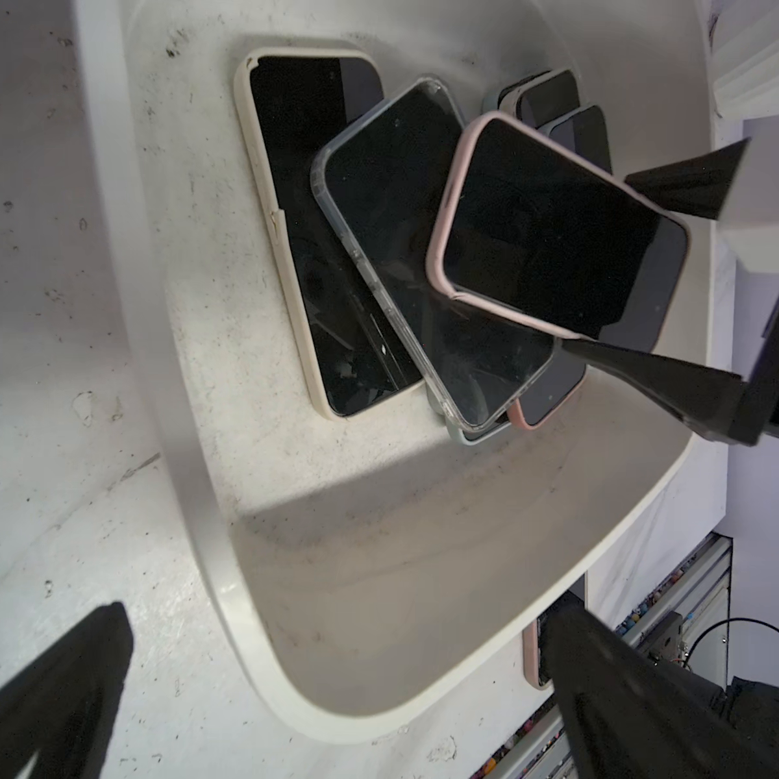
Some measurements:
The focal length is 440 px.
[request] From the tips of the fingers, how far is it to the pink-cased phone at column 440, row 282?
a: 7.3 cm
b: 10.5 cm
c: 15.1 cm
[reply] c
